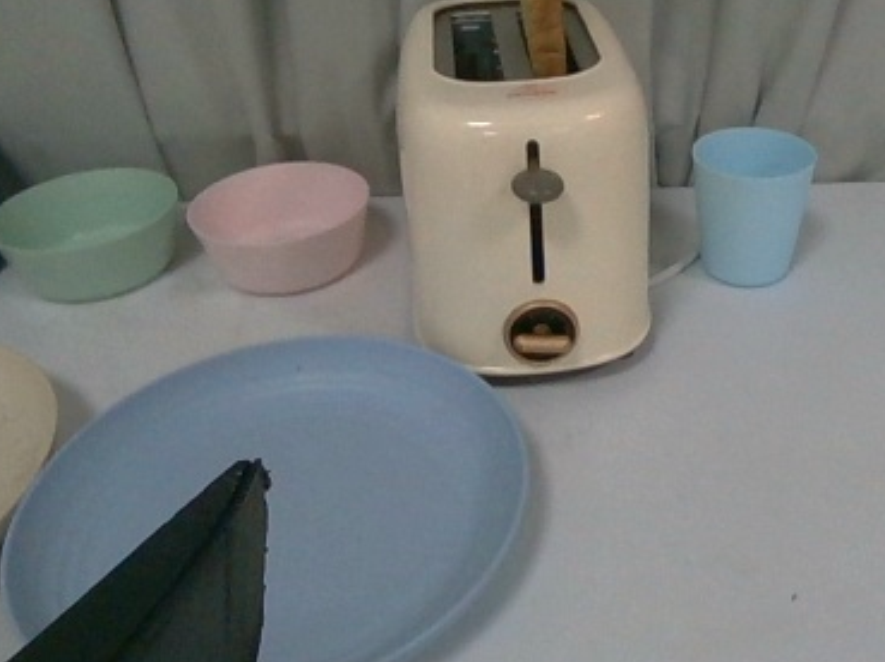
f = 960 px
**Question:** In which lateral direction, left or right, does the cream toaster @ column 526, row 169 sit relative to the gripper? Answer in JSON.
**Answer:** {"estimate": "left"}

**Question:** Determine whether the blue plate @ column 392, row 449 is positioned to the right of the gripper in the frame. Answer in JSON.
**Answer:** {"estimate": false}

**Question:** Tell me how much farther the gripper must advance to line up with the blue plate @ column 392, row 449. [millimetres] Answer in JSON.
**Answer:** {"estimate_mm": 294}

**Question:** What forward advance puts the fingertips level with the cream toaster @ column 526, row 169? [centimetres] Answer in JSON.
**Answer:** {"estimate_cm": 34.4}

